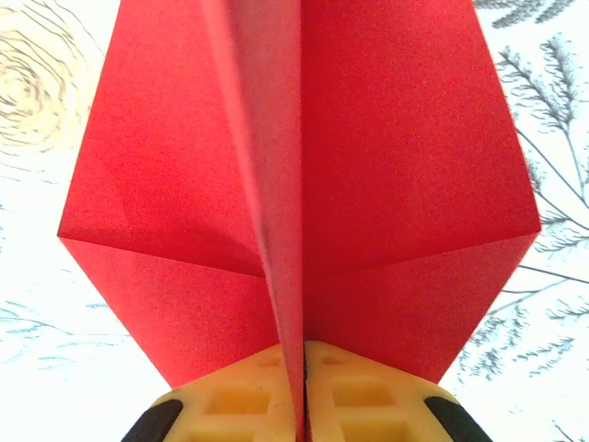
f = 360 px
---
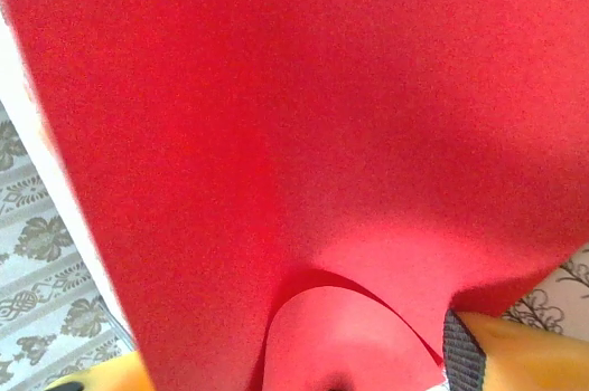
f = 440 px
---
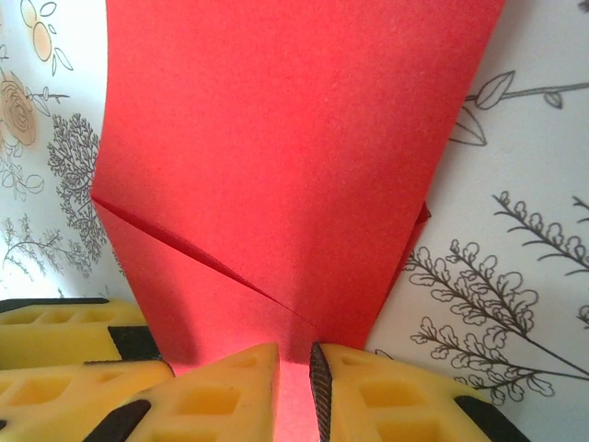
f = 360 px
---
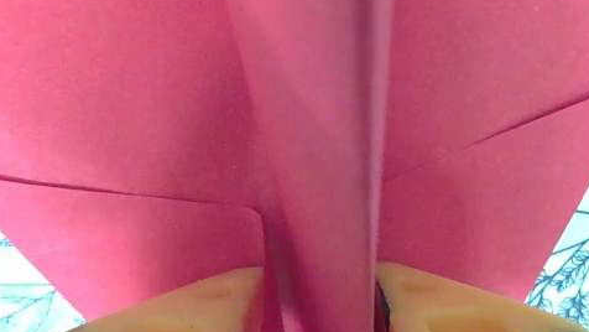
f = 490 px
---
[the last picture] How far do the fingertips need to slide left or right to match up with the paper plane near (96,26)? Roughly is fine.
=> 4 centimeters left, roughly.
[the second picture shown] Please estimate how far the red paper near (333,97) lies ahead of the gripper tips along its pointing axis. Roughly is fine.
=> 1 centimeter more.
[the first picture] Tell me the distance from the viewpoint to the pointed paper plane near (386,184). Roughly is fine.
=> Estimated at 8 centimeters.
